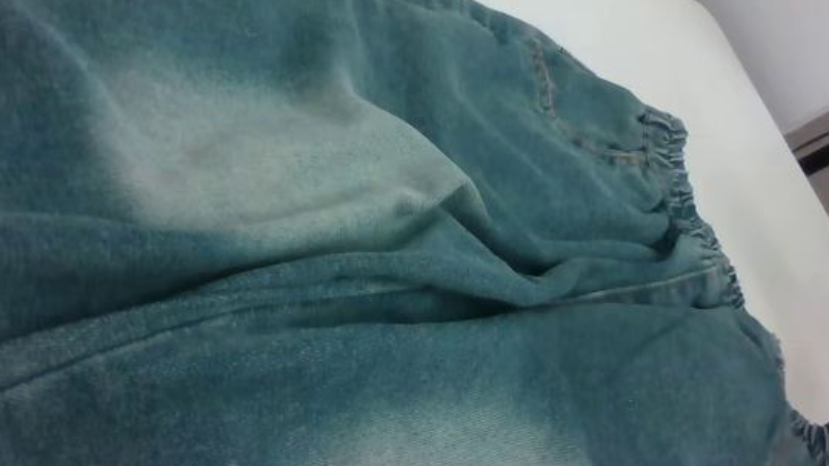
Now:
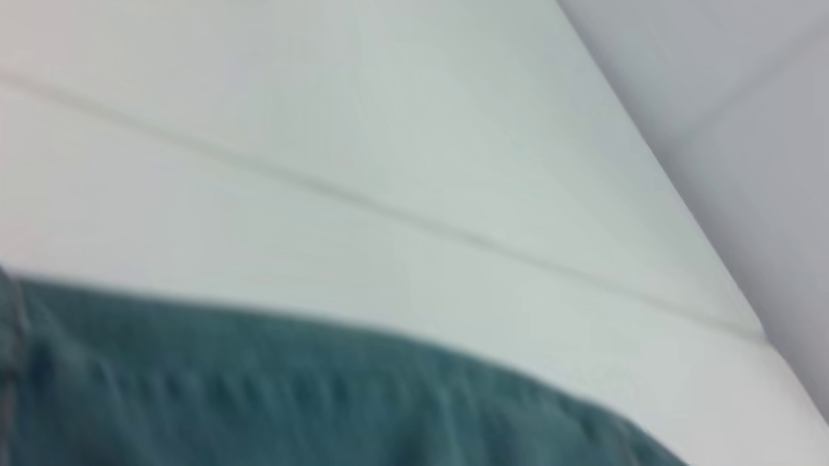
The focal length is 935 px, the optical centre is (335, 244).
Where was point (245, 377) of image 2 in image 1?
out of view
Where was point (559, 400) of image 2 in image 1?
[471, 9]
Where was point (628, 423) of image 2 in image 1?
[540, 33]
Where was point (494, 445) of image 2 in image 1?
[400, 39]
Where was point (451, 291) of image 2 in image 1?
out of view
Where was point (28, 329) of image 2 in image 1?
out of view
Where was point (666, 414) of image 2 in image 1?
[583, 42]
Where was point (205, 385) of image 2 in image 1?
out of view
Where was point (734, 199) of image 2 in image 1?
out of view
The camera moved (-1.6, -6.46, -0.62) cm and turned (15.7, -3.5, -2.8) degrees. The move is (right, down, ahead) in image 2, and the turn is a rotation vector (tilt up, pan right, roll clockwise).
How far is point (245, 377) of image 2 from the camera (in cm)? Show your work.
In image 1: out of view, so can't triangulate
Depth by eye ~ 34.8 cm
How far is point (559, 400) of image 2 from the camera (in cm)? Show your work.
In image 1: (471, 9)
Lens distortion: small
Without the rotation = (471, 9) rotated by (-15.7, 3.5, 2.8) degrees = (530, 277)
Disparity in y = 277 - 400 = -123 px
Pixels from centre = 277 - 244 = 33 px
Depth = (focal length * move down - pixels from centre * move ahead) / disparity = (935 * (-6.46) - 33 * (-0.62)) / (-123) = (-6040.1 - (-20.46)) / (-123) = -6019.64 / (-123) = 48.9 cm
